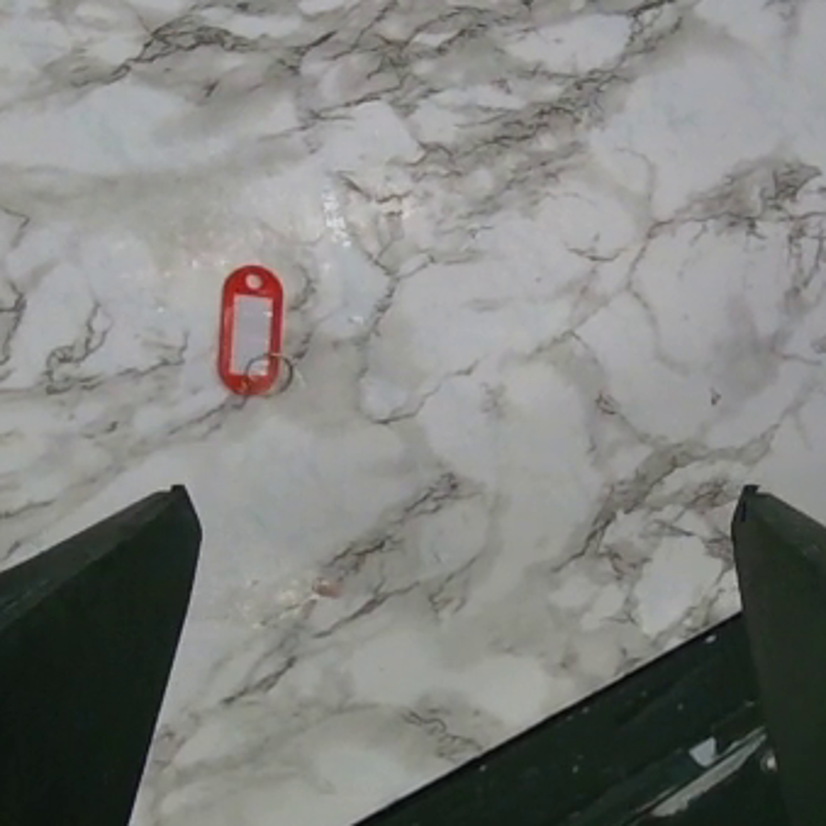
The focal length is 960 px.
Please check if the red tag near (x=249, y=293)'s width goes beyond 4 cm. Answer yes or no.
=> no
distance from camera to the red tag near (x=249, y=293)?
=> Its depth is about 0.360 m.
